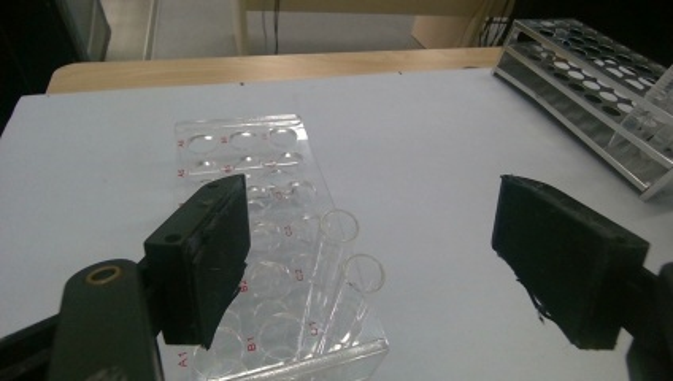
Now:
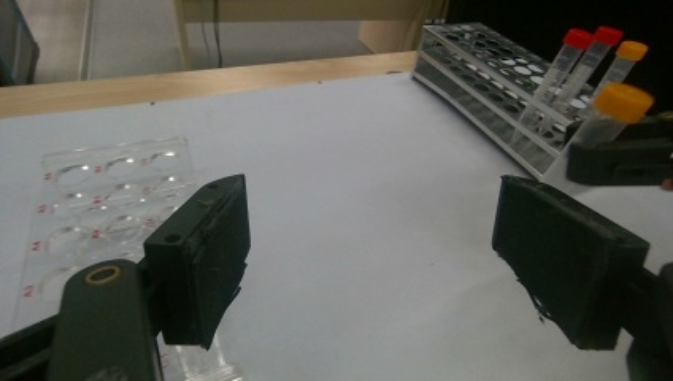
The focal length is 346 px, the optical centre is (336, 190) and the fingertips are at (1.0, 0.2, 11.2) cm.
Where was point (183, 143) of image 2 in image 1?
[296, 121]
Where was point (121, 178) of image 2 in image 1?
[245, 150]
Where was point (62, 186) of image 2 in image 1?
[195, 153]
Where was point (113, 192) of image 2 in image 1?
[239, 163]
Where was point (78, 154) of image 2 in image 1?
[202, 125]
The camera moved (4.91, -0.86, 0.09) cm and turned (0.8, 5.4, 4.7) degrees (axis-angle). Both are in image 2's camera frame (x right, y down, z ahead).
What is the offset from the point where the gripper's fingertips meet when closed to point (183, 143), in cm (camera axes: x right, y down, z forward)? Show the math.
In image 1: (296, 121)
Lens distortion: small
With the camera's turn undone = (296, 121) rotated by (-0.8, -5.4, -4.7) degrees = (257, 130)
Shift in x = 257 - 183 = 74 px
Pixels from centre = 257 - 336 = -79 px
Depth = (focal length * move right - pixels from centre * move ahead) / shift = (346 * 4.91 - (-79) * 0.09) / 74 = (1698.86 - (-7.11)) / 74 = 1705.97 / 74 = 23.1 cm
Right of the camera = (x - centre x) * depth / focal length = (183 - 336) * 23.1 / 346 = -10.2 cm
Down from the camera = (y - centre y) * depth / focal length = (143 - 190) * 23.1 / 346 = -3.1 cm
From the fingertips = (right, down, depth) - fingertips = (-10.2, -3.1, 23.1) - (1.0, 0.2, 11.2) = (-11.2, -3.3, 11.9) cm
If I closed now, would that point be between the fingertips? no
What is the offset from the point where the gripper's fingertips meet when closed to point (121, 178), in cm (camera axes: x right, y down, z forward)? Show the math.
In image 1: (245, 150)
Lens distortion: small
With the camera's turn undone = (245, 150) rotated by (-0.8, -5.4, -4.7) degrees = (206, 163)
Shift in x = 206 - 121 = 85 px
Pixels from centre = 206 - 336 = -130 px
Depth = (focal length * move right - pixels from centre * move ahead) / shift = (346 * 4.91 - (-130) * 0.09) / 85 = (1698.86 - (-11.7)) / 85 = 1710.56 / 85 = 20.1 cm
Right of the camera = (x - centre x) * depth / focal length = (121 - 336) * 20.1 / 346 = -12.5 cm
Down from the camera = (y - centre y) * depth / focal length = (178 - 190) * 20.1 / 346 = -0.7 cm
From the fingertips = (right, down, depth) - fingertips = (-12.5, -0.7, 20.1) - (1.0, 0.2, 11.2) = (-13.5, -0.9, 8.9) cm
If I closed now, would that point be between the fingertips? no
